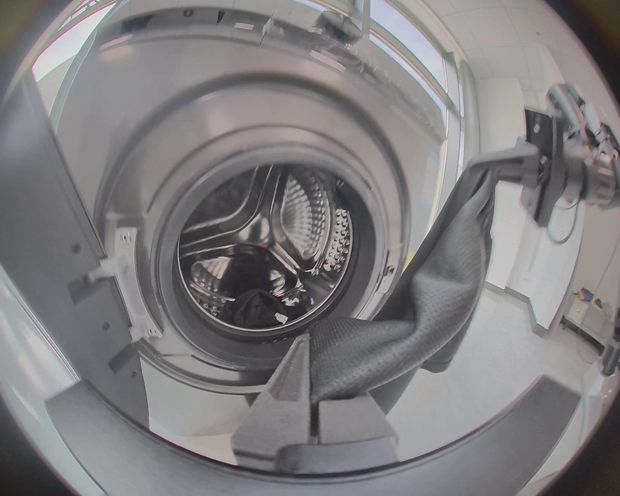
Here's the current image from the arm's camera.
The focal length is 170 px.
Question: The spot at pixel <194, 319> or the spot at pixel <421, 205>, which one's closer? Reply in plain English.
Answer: Of the spot at pixel <194, 319> and the spot at pixel <421, 205>, the one nearer the lens is the spot at pixel <194, 319>.

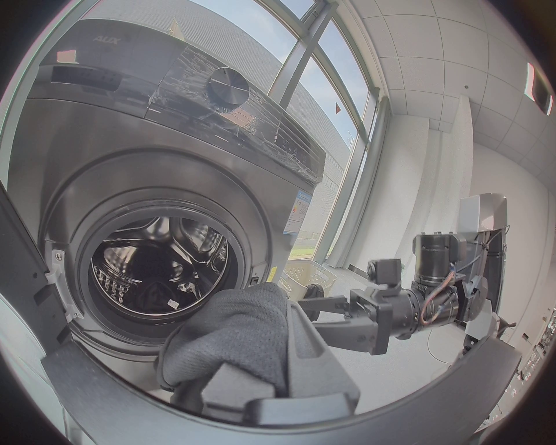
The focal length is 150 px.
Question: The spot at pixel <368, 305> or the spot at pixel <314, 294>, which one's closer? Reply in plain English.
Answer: Of the spot at pixel <368, 305> and the spot at pixel <314, 294>, the one nearer the lens is the spot at pixel <368, 305>.

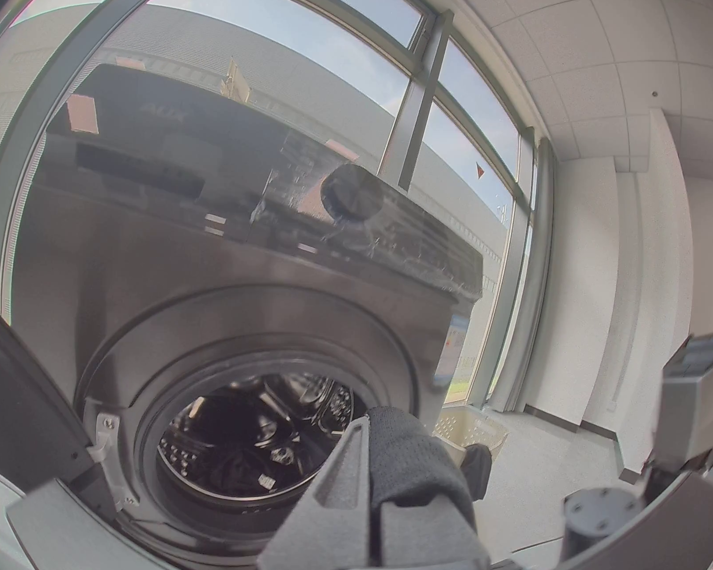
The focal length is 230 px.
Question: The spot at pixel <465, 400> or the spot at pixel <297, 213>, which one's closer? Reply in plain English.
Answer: Of the spot at pixel <465, 400> and the spot at pixel <297, 213>, the one nearer the lens is the spot at pixel <297, 213>.

